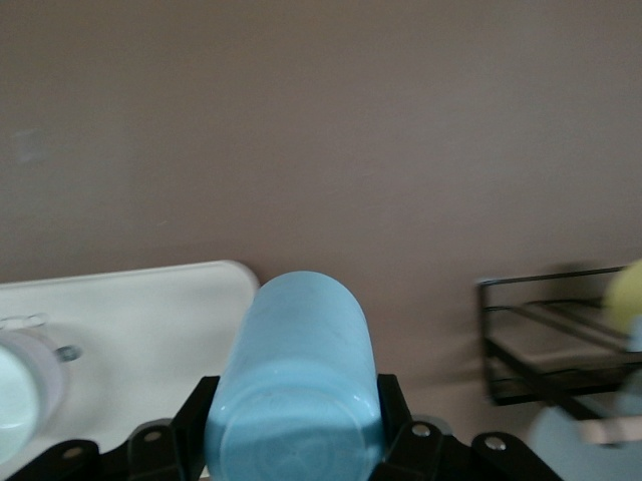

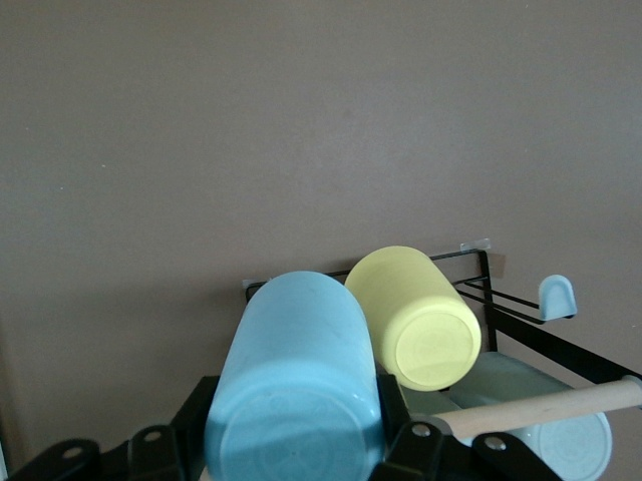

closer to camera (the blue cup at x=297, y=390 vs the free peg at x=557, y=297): The blue cup.
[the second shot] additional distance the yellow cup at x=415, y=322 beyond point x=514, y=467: 0.108m.
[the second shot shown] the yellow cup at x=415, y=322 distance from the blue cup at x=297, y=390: 0.094m.
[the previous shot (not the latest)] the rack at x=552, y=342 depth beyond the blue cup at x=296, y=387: 0.278m.
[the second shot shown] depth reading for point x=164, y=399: 0.355m.
